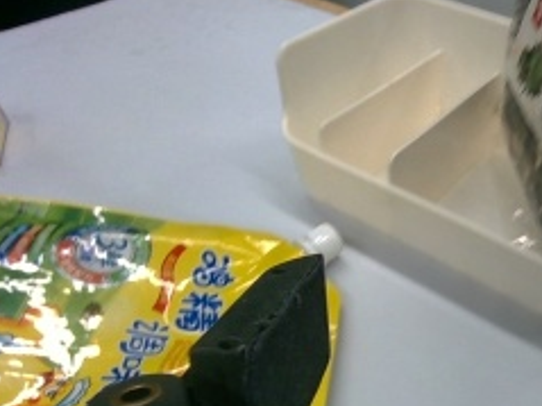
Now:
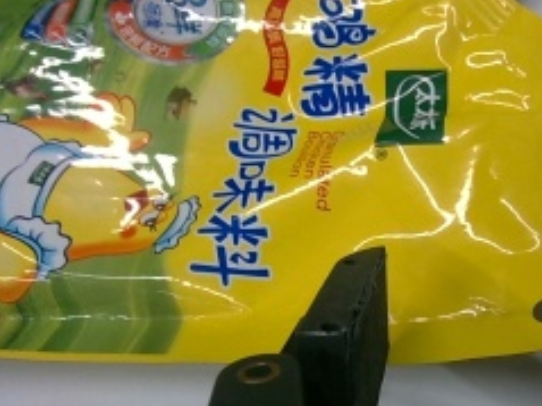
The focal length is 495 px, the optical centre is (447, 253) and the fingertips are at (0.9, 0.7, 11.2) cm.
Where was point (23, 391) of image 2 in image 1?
out of view
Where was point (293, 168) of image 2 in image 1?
[161, 364]
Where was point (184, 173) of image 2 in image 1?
[84, 361]
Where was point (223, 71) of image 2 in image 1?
[126, 294]
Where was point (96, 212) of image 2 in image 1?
[12, 384]
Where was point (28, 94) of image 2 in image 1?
out of view
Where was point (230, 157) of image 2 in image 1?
[118, 352]
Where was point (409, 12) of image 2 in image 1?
[258, 269]
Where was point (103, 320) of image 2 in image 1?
out of view
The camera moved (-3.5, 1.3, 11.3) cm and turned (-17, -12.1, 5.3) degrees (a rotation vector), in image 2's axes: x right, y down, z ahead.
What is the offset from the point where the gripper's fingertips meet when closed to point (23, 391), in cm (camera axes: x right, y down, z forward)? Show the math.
Match in image 1: out of view, so can't triangulate
Depth: about 13.2 cm
Right of the camera = (x - centre x) * depth / focal length = (23 - 447) * 13.2 / 495 = -11.3 cm
Down from the camera = (y - centre y) * depth / focal length = (391 - 253) * 13.2 / 495 = 3.7 cm
Offset = (right, down, depth) - fingertips = (-11.3, 3.7, 13.2) - (0.9, 0.7, 11.2) = (-12.2, 3.0, 2.0) cm
Between the fingers? no
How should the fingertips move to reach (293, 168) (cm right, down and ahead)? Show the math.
Match in image 1: (161, 364)
Lens distortion: small
With the camera's turn undone = (161, 364) rotated by (17, 12.1, -5.3) degrees = (296, 230)
Parallax in y = 230 - 168 = 62 px
Pixels from centre = 230 - 253 = -23 px
Depth = (focal length * move down - pixels from centre * move ahead) / parallax = (495 * 1.3 - (-23) * 11.3) / 62 = (643.5 - (-259.9)) / 62 = 903.4 / 62 = 14.6 cm
Right of the camera = (x - centre x) * depth / focal length = (293 - 447) * 14.6 / 495 = -4.5 cm
Down from the camera = (y - centre y) * depth / focal length = (168 - 253) * 14.6 / 495 = -2.5 cm
Offset = (right, down, depth) - fingertips = (-4.5, -2.5, 14.6) - (0.9, 0.7, 11.2) = (-5.4, -3.2, 3.4) cm
Between the fingers? no
